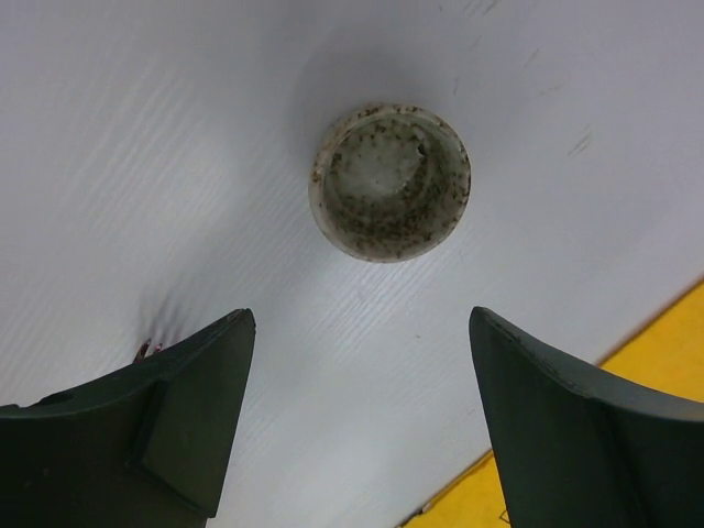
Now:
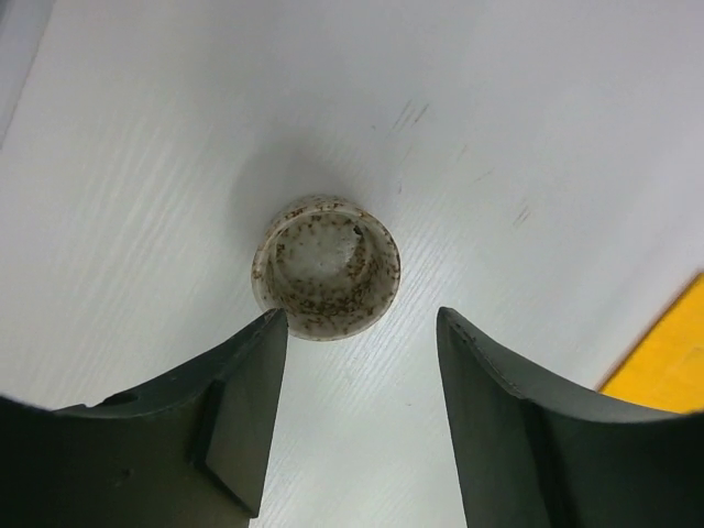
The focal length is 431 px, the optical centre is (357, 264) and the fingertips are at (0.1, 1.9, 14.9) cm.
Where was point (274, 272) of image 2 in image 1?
[326, 183]
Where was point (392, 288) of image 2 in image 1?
[456, 214]
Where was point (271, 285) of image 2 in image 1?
[325, 194]
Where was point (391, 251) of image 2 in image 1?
[463, 171]
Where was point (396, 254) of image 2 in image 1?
[468, 175]
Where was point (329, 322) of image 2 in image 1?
[381, 244]
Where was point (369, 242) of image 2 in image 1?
[431, 164]
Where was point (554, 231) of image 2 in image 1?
[611, 170]
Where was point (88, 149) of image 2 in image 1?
out of view
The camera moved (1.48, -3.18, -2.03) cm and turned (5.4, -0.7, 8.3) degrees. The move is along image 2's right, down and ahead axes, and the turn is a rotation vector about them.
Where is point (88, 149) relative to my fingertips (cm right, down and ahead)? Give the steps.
Match in image 1: out of view, so can't triangulate
Depth by eye ≈ 20.3 cm
Right of the camera ≈ -12.9 cm
Down from the camera ≈ -5.5 cm
Offset = (right, down, depth) - fingertips = (-12.9, -5.5, 20.3) - (0.1, 1.9, 14.9) = (-13.0, -7.4, 5.4) cm
Between the fingers? no
